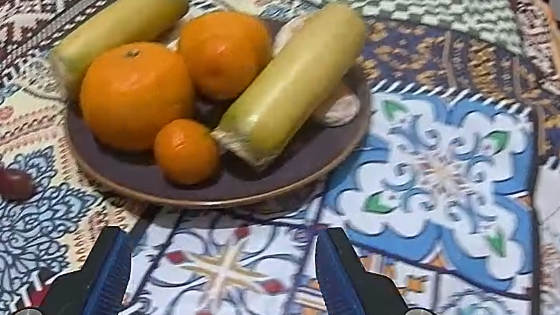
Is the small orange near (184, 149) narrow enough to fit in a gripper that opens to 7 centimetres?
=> yes
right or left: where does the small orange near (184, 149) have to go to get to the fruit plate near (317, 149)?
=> right
